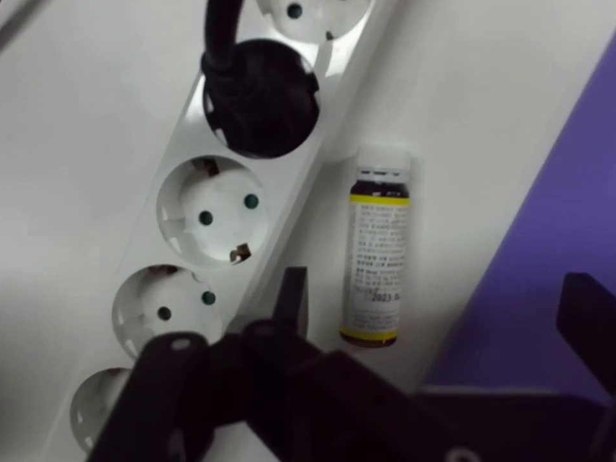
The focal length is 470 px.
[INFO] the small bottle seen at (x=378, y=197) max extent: 7.8 cm
